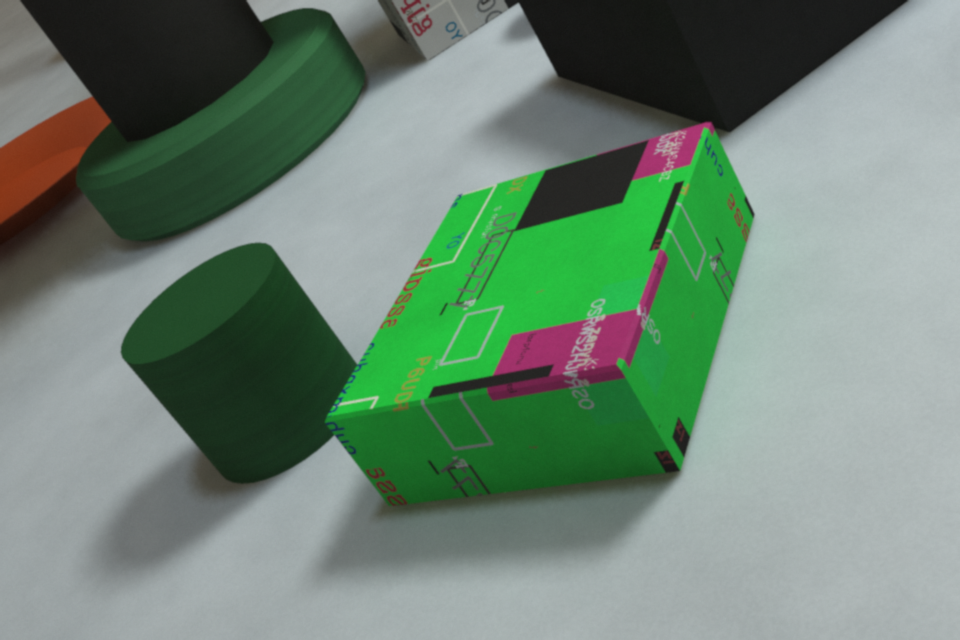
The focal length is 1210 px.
1. Which sits further from the lens, the cylinder at column 242, row 362 or the box at column 554, row 328?
cylinder
2. What distance separates pixel column 636, row 206 from the camera in cm? A rough figure will do. Number only.
26
3. Is pixel column 330, row 379 farther from the camera than pixel column 588, row 301, or is it the other way around?
pixel column 330, row 379
4. Which of pixel column 163, row 28 and pixel column 21, row 219 is at the front, depth-wise?
pixel column 163, row 28
